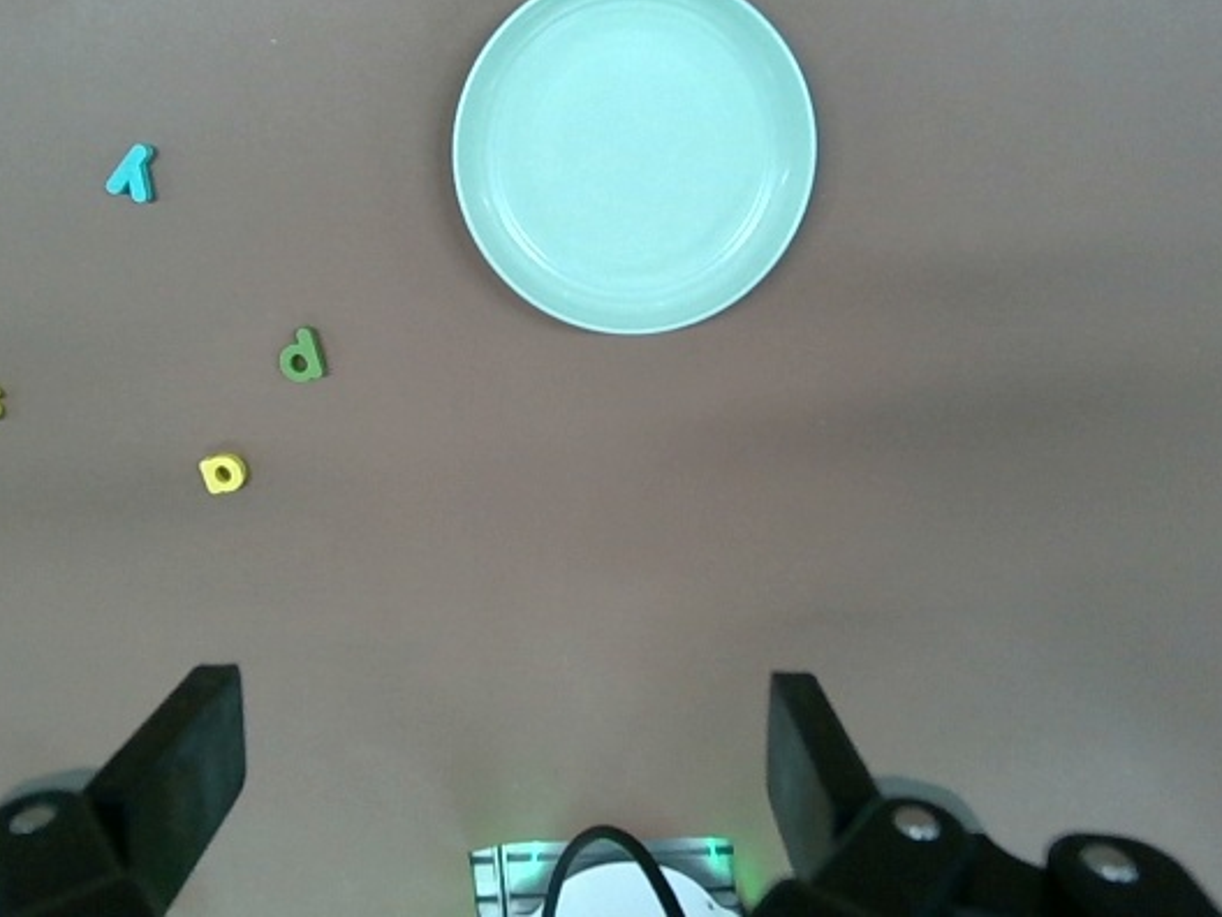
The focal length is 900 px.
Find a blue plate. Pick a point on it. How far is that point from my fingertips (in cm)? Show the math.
Where the fingertips would meet: at (513, 691), depth ~ 16.4 cm
Blue plate: at (637, 151), depth ~ 51.0 cm
Ahead = object depth - fingertip depth = 51.0 - 16.4 = 34.6 cm
Right of the fingertips ~ 4.8 cm
Down from the fingertips ~ -18.1 cm
Straight-line distance = sqrt(ahead**2 + right**2 + down**2) = sqrt(34.6**2 + 4.8**2 + (-18.1)**2) = 39.3 cm
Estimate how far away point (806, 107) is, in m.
0.482
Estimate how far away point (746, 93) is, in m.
0.497
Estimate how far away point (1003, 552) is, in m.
0.594
